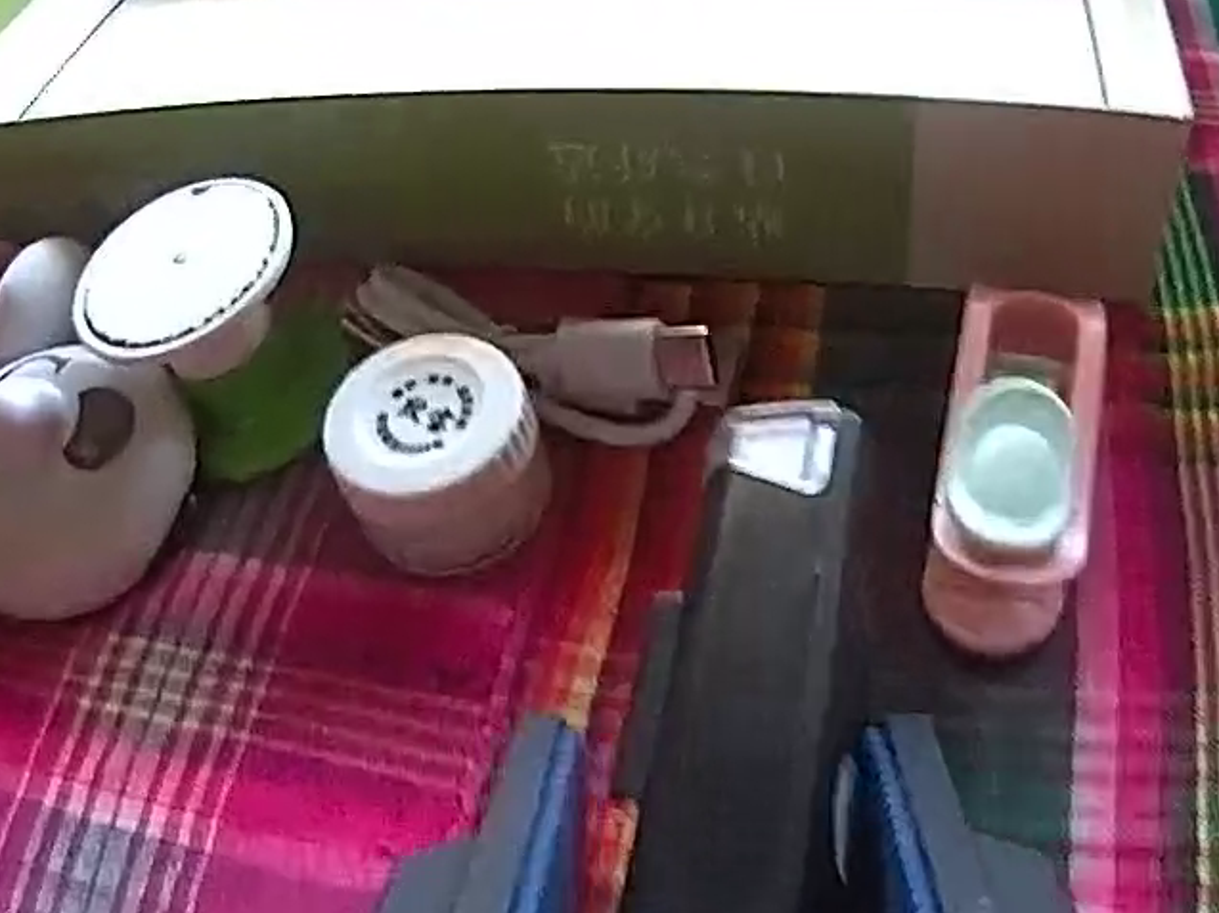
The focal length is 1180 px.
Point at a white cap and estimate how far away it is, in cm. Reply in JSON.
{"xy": [437, 462], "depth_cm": 14.0}
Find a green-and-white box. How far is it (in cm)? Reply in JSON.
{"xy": [777, 14], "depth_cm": 22.6}
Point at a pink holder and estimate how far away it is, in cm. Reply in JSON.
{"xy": [1022, 437], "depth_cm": 13.1}
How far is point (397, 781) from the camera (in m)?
0.13
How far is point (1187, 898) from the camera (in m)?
0.12
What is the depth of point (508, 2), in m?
0.24
